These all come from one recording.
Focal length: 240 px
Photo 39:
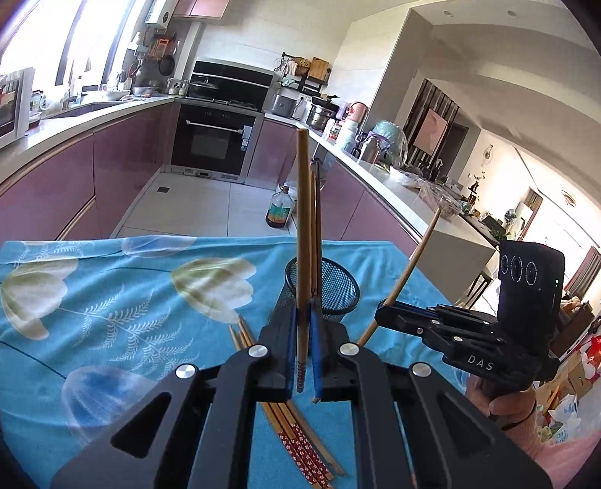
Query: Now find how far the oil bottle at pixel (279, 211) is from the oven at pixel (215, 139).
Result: 1.02 m.
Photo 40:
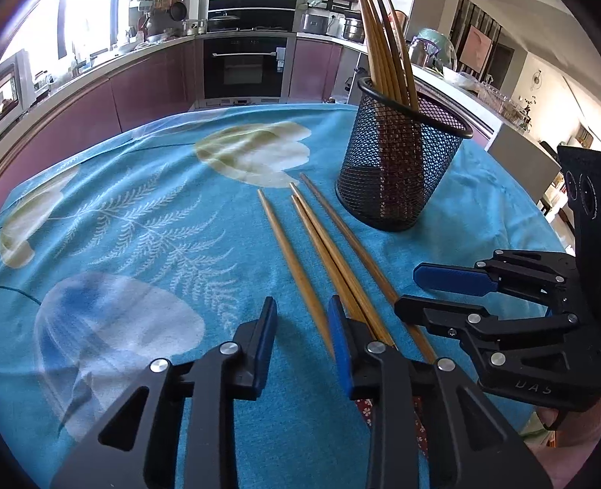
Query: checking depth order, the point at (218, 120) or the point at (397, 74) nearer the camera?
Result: The point at (397, 74).
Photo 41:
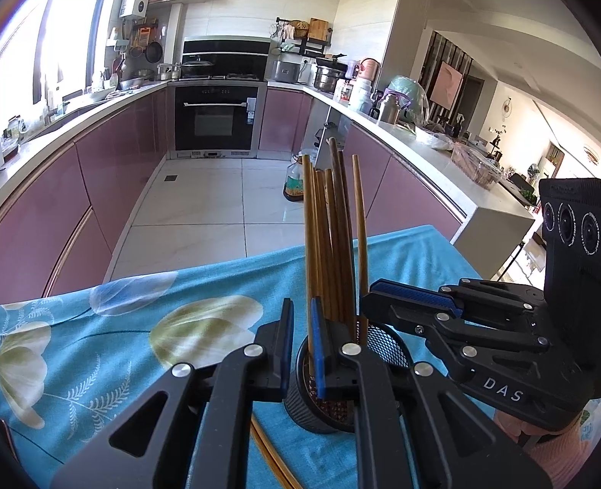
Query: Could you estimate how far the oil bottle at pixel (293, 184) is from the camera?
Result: 1.67 m.
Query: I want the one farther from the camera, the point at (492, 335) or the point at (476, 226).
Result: The point at (476, 226).
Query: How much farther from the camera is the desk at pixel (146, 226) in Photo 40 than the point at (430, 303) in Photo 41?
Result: 0.03 m.
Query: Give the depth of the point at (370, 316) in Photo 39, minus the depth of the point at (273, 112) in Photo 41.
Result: -1.52 m.
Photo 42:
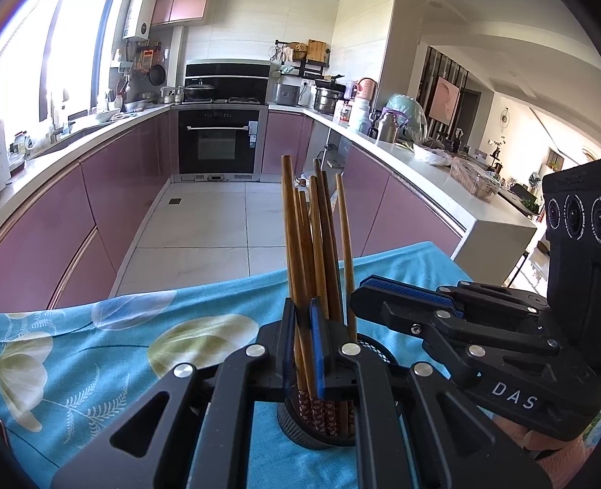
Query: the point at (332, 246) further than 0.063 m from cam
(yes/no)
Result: Yes.
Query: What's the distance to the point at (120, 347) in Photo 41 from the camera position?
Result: 0.18 m.
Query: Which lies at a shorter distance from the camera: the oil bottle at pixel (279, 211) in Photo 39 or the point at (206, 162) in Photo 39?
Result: The oil bottle at pixel (279, 211) in Photo 39.
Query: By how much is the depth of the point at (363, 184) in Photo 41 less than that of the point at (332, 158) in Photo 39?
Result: 0.39 m.
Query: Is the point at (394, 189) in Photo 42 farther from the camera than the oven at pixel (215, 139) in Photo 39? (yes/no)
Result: No.
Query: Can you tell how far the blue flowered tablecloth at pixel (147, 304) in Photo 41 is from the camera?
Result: 0.23 m.
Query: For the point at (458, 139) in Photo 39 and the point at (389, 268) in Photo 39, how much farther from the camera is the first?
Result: 2.91 m.
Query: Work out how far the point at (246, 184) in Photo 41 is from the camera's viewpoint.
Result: 1.84 m.
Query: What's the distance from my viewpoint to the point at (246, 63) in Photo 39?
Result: 2.01 m.
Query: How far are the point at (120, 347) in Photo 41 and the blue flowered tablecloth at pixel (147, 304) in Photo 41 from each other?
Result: 0.06 m.
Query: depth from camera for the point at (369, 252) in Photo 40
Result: 0.16 m.
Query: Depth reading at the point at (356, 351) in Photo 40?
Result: 0.08 m.
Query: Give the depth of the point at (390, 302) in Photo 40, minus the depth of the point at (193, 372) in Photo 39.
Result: 0.08 m.
